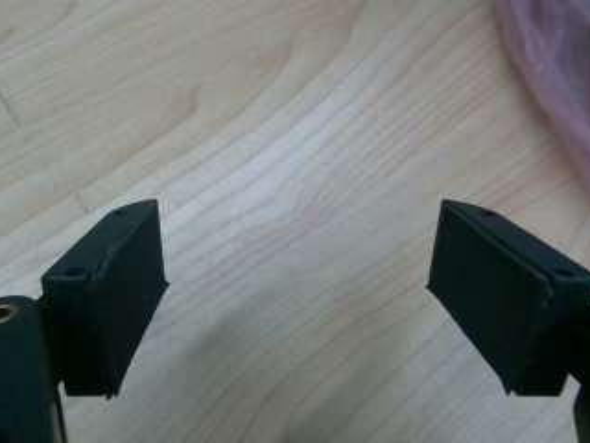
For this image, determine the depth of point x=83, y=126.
15.8 cm

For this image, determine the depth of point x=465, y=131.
16.1 cm

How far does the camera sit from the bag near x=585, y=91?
17.3 cm

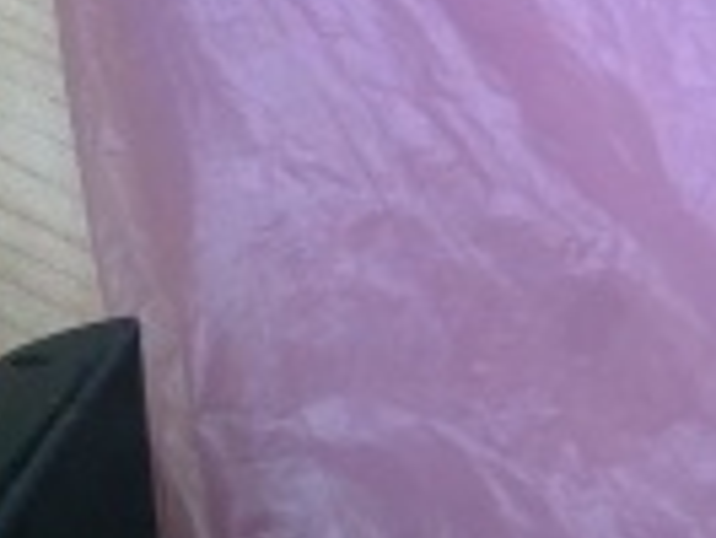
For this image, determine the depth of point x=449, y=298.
9.6 cm

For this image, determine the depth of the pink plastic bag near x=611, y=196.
9.9 cm

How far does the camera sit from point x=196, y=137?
11.2 cm

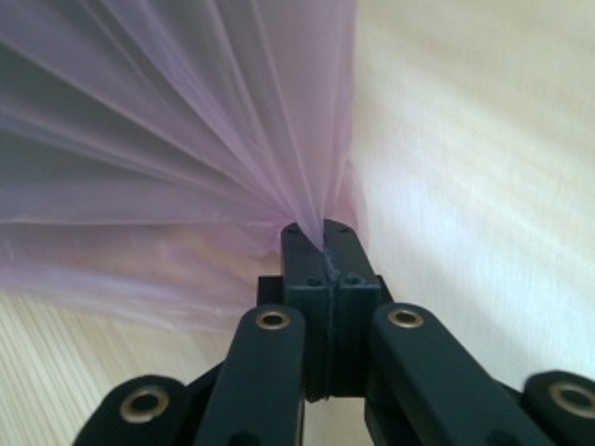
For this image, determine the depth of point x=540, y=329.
11.5 cm

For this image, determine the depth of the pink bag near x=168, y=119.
15.4 cm

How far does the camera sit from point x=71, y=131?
16.4 cm

